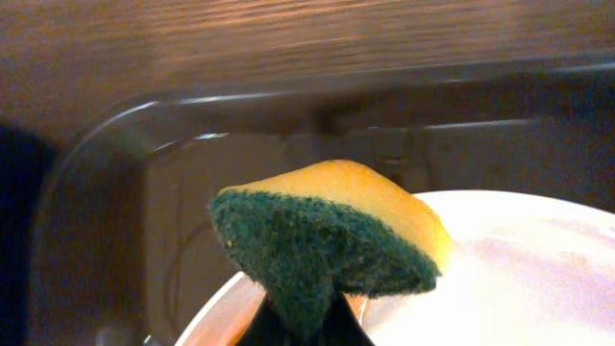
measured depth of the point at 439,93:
9.9 cm
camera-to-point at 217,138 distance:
11.1 cm
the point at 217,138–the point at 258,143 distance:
1.5 cm
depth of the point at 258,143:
10.9 cm
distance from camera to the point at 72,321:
11.3 cm
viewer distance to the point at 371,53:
10.6 cm
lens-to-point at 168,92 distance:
11.2 cm
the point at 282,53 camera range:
11.1 cm
